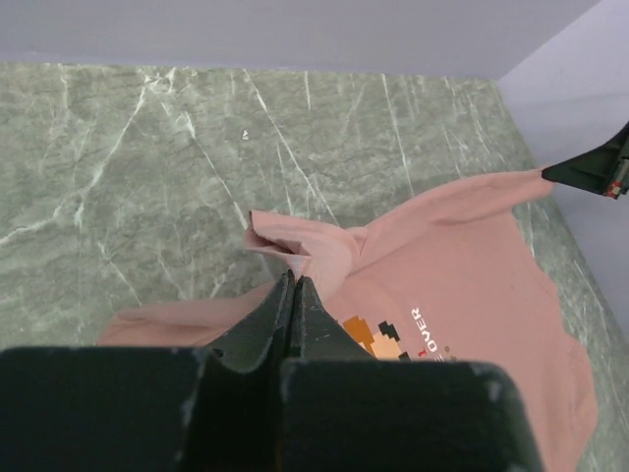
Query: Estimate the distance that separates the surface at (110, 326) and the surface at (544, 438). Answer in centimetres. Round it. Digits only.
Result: 54
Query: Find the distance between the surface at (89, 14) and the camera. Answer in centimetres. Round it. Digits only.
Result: 33
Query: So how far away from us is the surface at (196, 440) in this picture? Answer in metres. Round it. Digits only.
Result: 0.04
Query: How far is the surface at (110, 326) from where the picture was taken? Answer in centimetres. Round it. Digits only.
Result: 29
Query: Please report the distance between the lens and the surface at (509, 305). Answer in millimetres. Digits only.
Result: 558
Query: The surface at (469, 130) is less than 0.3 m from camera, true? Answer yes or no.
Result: No
